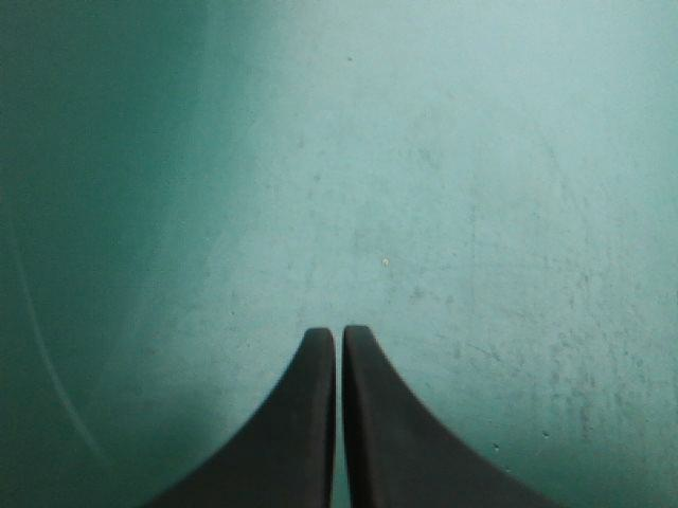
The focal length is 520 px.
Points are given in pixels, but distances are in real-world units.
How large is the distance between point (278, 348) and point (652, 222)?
0.27 m

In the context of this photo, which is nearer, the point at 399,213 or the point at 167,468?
the point at 167,468

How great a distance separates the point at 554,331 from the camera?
28.9cm

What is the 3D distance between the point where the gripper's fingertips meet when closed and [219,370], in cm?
11.7

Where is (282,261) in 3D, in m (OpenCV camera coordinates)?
(-0.025, 0.016, 0.250)

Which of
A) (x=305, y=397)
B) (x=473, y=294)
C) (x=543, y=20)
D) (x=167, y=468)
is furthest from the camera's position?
(x=543, y=20)

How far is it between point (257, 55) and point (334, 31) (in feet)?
0.18

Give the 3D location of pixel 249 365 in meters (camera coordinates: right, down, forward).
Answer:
(-0.037, 0.060, 0.227)

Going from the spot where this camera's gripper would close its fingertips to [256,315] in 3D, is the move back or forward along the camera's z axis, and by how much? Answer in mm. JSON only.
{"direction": "forward", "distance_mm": 116}

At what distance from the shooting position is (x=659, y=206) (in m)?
0.36

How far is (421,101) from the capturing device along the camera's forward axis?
320 millimetres

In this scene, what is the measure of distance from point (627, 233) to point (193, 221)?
269 millimetres

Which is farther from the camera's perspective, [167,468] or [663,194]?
[663,194]

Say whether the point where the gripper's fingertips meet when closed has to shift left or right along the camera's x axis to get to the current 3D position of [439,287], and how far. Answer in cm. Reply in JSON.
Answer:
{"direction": "right", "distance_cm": 5.3}

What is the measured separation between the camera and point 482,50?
1.168 ft

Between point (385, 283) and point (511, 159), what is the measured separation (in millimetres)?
127

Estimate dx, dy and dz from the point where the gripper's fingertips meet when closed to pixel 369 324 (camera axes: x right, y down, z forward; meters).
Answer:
(0.015, 0.015, 0.133)

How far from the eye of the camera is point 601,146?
1.179 ft

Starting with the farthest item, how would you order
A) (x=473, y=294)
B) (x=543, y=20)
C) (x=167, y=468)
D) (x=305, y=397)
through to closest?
1. (x=543, y=20)
2. (x=473, y=294)
3. (x=167, y=468)
4. (x=305, y=397)

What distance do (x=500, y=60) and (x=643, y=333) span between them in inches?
7.67

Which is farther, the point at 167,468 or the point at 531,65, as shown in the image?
the point at 531,65

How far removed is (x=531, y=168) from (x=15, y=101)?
0.925 ft

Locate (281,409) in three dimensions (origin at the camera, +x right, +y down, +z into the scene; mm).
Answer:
(-8, 28, 82)

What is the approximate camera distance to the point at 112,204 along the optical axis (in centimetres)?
23.3

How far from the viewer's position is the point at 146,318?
0.722ft

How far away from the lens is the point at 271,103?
28.2cm

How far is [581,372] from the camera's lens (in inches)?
11.22
